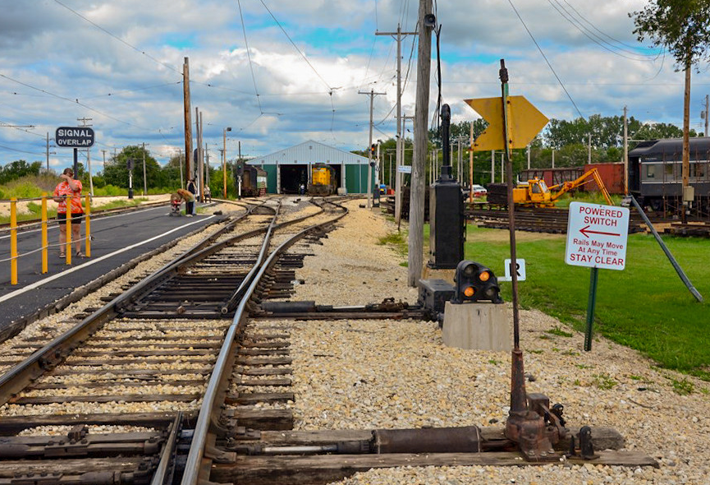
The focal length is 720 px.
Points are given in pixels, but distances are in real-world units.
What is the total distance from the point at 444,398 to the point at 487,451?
40.3 inches

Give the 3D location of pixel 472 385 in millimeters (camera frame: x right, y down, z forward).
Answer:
(1025, 1243, 6306)

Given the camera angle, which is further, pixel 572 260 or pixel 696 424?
pixel 572 260

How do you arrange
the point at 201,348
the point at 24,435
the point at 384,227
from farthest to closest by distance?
the point at 384,227, the point at 201,348, the point at 24,435

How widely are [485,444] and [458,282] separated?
3.17 meters

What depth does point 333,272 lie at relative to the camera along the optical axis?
14103 mm

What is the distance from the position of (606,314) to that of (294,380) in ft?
20.9

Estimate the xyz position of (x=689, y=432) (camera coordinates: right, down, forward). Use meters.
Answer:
(2.52, 1.43, 5.46)

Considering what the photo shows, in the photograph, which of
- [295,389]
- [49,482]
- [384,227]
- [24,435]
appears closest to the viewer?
[49,482]

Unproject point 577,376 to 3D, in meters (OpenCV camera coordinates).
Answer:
(2.11, 1.28, 6.88)

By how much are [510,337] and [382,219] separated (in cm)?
2842

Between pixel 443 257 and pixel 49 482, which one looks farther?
pixel 443 257

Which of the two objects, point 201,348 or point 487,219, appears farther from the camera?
point 487,219

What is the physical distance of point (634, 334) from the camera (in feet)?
31.6

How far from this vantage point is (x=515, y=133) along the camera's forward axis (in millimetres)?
5764

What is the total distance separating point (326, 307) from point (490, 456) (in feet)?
16.6

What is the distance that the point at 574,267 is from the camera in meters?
17.2

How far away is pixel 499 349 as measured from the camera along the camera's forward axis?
25.6ft

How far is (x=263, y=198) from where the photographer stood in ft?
205

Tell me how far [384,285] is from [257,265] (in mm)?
2401

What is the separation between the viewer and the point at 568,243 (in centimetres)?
860

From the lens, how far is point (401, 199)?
34791 mm

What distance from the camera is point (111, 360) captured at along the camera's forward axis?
6794 mm
